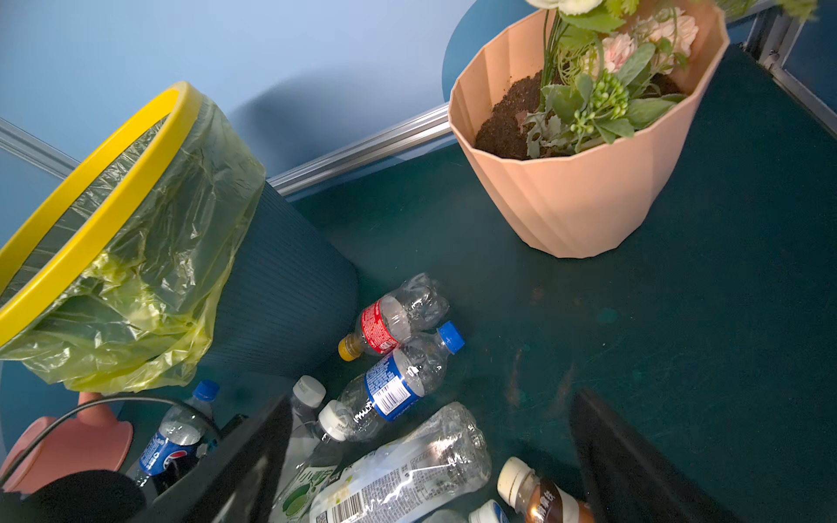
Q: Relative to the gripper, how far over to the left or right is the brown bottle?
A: Right 0.088 meters.
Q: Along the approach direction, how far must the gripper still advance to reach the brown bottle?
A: Approx. 0.060 meters.
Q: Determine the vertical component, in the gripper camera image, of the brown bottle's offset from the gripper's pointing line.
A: Down 0.188 meters.
